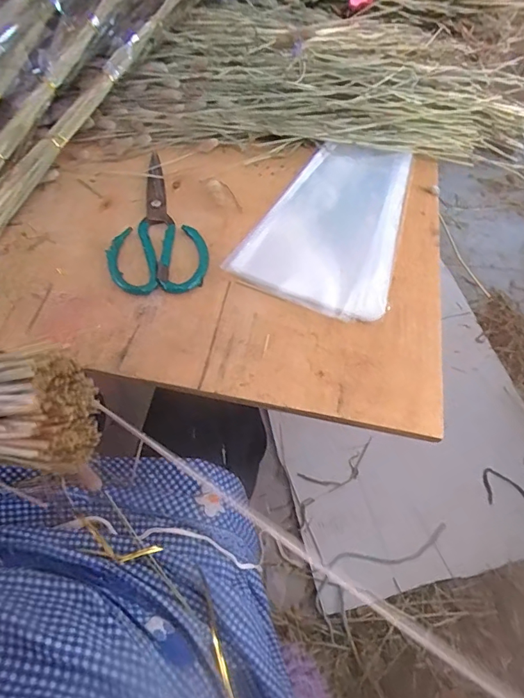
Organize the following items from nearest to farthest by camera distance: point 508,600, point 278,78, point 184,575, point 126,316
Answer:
point 184,575 → point 126,316 → point 278,78 → point 508,600

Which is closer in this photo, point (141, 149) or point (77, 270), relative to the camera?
point (77, 270)

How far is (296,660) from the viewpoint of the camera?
1.698ft

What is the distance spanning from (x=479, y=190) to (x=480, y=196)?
0.02m

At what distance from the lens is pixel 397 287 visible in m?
0.53

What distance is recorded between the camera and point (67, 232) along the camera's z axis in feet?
1.78

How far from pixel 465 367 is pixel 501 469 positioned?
253mm

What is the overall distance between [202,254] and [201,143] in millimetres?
196

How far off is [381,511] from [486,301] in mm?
669

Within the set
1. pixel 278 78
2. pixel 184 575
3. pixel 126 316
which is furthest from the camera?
pixel 278 78

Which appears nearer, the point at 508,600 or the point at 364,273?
the point at 364,273

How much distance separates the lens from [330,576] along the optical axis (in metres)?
0.87

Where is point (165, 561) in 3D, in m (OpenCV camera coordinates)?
(-0.088, 0.194, 0.433)

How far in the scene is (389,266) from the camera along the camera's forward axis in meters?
0.54

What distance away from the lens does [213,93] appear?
0.63 m

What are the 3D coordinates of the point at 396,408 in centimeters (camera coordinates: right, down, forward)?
(12.6, 5.5, 44.5)

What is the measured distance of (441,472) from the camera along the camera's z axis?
3.281ft

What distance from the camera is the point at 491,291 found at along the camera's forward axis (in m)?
1.29

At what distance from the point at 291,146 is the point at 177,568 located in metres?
0.52

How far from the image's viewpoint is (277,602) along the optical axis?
85.4cm

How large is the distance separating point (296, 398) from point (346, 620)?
1.888 ft

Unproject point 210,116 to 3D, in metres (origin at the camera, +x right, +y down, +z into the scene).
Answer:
(-0.068, -0.308, 0.631)

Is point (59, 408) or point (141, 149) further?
point (141, 149)
